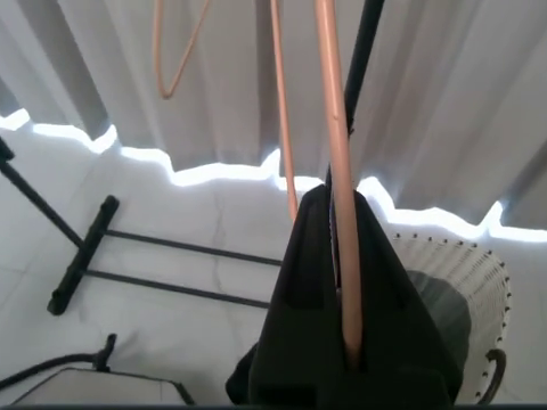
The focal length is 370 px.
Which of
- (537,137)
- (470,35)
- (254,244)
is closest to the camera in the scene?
(470,35)

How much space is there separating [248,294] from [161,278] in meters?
0.272

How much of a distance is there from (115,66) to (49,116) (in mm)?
452

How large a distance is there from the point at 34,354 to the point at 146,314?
0.975 ft

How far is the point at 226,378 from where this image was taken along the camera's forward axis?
995 millimetres

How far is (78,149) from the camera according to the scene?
1387mm

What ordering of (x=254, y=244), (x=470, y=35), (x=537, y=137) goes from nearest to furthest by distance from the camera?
(x=470, y=35) < (x=537, y=137) < (x=254, y=244)

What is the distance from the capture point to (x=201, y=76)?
1.043m

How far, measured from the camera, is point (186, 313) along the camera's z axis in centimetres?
108.9

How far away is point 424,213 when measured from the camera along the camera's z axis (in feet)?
4.088

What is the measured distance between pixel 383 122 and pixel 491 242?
599mm

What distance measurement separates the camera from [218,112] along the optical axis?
1137 mm

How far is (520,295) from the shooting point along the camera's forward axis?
43.67 inches

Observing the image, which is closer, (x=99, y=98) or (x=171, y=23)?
(x=171, y=23)

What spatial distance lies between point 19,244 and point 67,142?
1.335 ft

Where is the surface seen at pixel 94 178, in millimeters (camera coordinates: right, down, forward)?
(-624, -94, 1328)

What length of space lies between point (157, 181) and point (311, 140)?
1.862 feet

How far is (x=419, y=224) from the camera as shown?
1.242 meters

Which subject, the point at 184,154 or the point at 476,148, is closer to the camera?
the point at 476,148

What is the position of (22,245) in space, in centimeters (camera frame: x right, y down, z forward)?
(-78.4, 12.7, 119.8)

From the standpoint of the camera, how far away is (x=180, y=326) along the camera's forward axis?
1.069 meters

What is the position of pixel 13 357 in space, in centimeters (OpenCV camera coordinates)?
(-69.5, 40.8, 102.4)

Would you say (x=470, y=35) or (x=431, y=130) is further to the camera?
(x=431, y=130)
